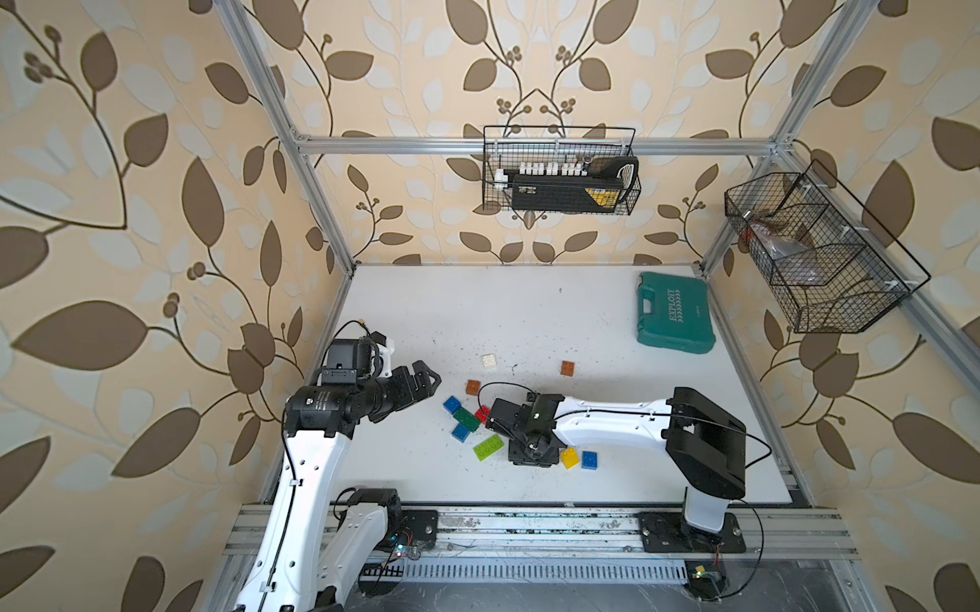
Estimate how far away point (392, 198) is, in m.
1.069
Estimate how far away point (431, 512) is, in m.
0.773
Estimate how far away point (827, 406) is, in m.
0.809
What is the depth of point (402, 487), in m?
0.821
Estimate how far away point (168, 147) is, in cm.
60.9
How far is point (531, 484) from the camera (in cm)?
81.6
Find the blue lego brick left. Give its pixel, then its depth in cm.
(460, 432), 87.2 cm
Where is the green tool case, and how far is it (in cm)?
(675, 311), 104.3 cm
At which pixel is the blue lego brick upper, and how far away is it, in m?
(451, 404), 0.915 m
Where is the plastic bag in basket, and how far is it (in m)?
(793, 257), 0.703 m
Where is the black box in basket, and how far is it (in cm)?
(607, 182), 83.6 cm
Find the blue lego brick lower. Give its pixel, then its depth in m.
(590, 460), 0.828 m
